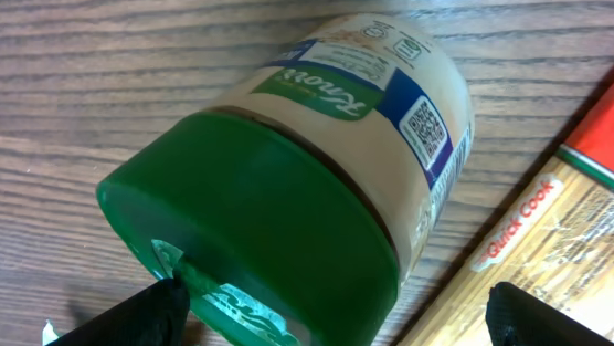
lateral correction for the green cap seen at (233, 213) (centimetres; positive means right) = -1.9
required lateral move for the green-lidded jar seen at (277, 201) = left
